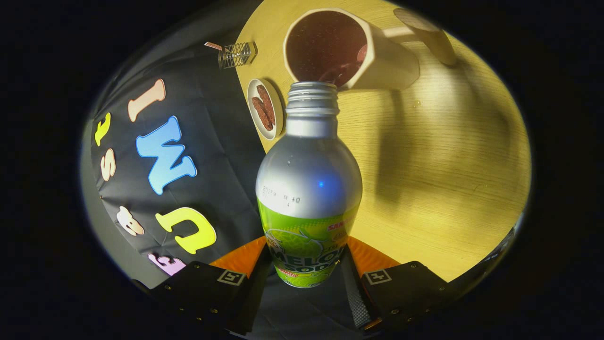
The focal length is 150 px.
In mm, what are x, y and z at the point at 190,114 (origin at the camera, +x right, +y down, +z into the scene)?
(-538, -329, 508)

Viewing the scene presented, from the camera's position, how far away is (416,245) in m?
0.234

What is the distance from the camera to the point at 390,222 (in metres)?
0.273

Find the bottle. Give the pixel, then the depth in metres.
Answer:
[309, 189], 0.072 metres

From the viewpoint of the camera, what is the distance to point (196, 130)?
0.540 m

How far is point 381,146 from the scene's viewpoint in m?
0.213

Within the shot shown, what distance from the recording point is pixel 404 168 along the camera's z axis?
199 millimetres

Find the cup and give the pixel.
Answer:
(349, 47)

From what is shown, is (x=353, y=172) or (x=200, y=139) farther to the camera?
(x=200, y=139)

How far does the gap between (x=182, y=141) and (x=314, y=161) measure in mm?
746

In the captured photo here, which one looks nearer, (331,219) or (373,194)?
(331,219)

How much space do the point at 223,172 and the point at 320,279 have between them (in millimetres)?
650

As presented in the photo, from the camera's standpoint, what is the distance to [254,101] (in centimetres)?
42.3

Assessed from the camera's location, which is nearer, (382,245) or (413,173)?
(413,173)

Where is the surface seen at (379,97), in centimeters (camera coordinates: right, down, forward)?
(10.0, -12.3, 16.9)

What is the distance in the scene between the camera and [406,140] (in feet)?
0.577

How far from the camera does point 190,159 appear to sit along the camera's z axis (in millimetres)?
555

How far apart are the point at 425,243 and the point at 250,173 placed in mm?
700
